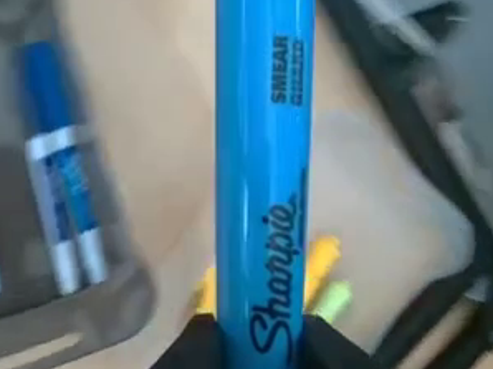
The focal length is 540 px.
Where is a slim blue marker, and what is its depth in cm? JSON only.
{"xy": [38, 60], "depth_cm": 28.4}
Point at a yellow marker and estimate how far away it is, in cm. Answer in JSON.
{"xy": [326, 253], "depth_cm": 35.6}
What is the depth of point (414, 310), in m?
0.401
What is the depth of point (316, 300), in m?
0.368
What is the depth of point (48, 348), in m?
0.323
